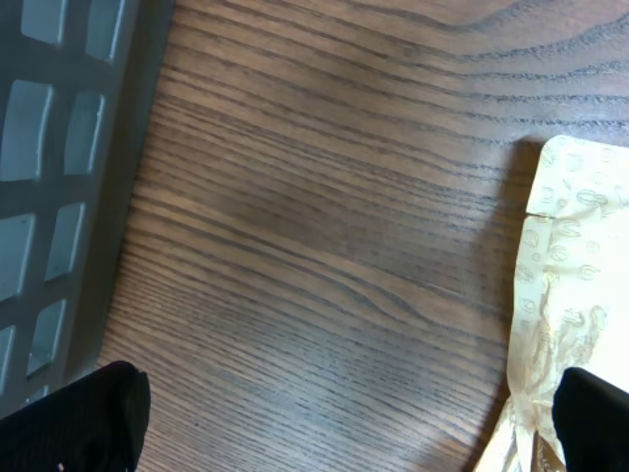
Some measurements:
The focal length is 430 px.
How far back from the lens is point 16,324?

0.133 m

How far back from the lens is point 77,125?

0.131 m

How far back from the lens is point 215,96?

0.178 m

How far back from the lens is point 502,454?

0.170 m

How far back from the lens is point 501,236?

0.160 m

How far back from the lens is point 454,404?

0.175 m

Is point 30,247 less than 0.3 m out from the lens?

Yep

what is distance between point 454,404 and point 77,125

0.172 m

